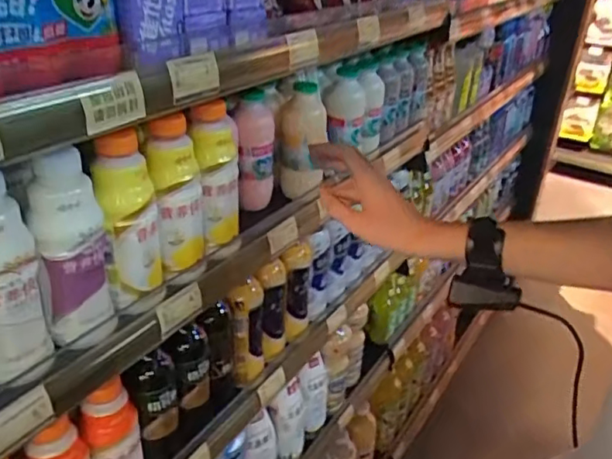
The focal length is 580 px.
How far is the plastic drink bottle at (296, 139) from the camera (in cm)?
84.3
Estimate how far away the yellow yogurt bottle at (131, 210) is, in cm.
57.3
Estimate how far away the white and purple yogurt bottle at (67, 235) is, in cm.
53.0
